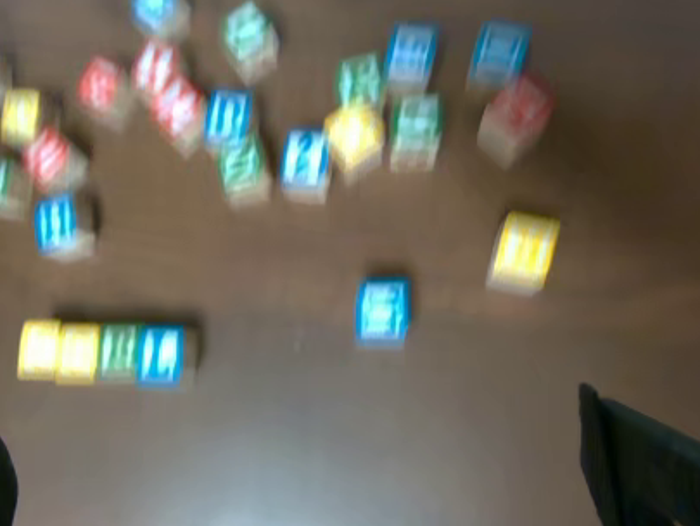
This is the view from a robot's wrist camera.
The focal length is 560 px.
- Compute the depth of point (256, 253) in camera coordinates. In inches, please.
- 15.5 in
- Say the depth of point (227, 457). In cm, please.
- 36.9 cm
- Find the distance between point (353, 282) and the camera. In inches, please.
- 15.1 in
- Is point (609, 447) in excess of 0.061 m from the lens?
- Yes
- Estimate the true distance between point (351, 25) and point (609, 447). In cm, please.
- 38.8 cm
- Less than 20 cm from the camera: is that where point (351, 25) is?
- No
